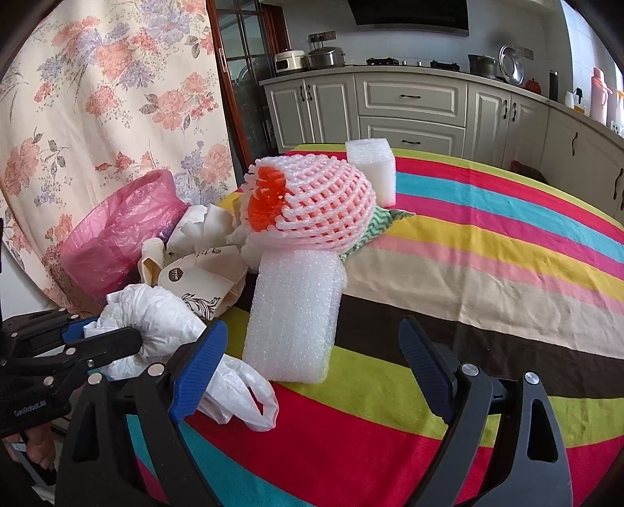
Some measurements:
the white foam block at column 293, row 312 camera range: 140 millimetres
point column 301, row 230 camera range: 140 millimetres
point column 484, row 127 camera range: 1062 millimetres
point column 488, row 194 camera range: 269 millimetres
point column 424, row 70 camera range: 1007 millimetres
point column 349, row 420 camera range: 125 millimetres
